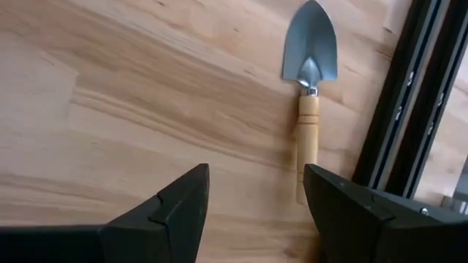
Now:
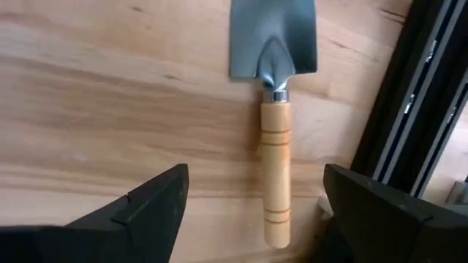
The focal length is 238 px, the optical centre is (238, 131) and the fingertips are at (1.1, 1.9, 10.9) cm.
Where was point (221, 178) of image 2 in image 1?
[267, 149]
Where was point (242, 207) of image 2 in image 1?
[279, 176]
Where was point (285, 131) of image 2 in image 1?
[315, 115]
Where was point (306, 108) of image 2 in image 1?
[327, 108]
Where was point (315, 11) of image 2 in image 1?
[336, 43]
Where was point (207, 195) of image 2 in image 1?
[256, 161]
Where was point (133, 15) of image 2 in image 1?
[234, 33]
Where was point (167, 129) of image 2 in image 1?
[240, 105]
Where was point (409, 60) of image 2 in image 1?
[396, 83]
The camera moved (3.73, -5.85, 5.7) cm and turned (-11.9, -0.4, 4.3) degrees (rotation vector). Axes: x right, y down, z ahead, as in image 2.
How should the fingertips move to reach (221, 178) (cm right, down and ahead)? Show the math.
Same point in image 1: (267, 149)
Lens distortion: small
Without the rotation = (267, 149) rotated by (11.9, 0.4, -4.3) degrees = (268, 97)
Shift in y = 97 - 178 = -81 px
Pixels from centre = 97 - 131 = -34 px
Depth = (focal length * move down - pixels from centre * move ahead) / shift = (238 * (-5.85) - (-34) * 5.7) / (-81) = (-1392.3 - (-193.8)) / (-81) = -1198.5 / (-81) = 14.8 cm
Right of the camera = (x - centre x) * depth / focal length = (221 - 238) * 14.8 / 238 = -1.1 cm
Down from the camera = (y - centre y) * depth / focal length = (178 - 131) * 14.8 / 238 = 2.9 cm
From the fingertips = (right, down, depth) - fingertips = (-1.1, 2.9, 14.8) - (1.1, 1.9, 10.9) = (-2.2, 1.0, 3.9) cm
Would the fingertips close on that exact spot? no
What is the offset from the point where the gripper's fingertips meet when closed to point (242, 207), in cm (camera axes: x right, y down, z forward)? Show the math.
Same point in image 1: (279, 176)
Lens distortion: small
Without the rotation = (279, 176) rotated by (11.9, 0.4, -4.3) degrees = (281, 123)
Shift in y = 123 - 207 = -84 px
Pixels from centre = 123 - 131 = -8 px
Depth = (focal length * move down - pixels from centre * move ahead) / shift = (238 * (-5.85) - (-8) * 5.7) / (-84) = (-1392.3 - (-45.6)) / (-84) = -1346.7 / (-84) = 16.0 cm
Right of the camera = (x - centre x) * depth / focal length = (242 - 238) * 16.0 / 238 = 0.3 cm
Down from the camera = (y - centre y) * depth / focal length = (207 - 131) * 16.0 / 238 = 5.1 cm
From the fingertips = (right, down, depth) - fingertips = (0.3, 5.1, 16.0) - (1.1, 1.9, 10.9) = (-0.8, 3.2, 5.1) cm
Would the fingertips close on that exact spot? no
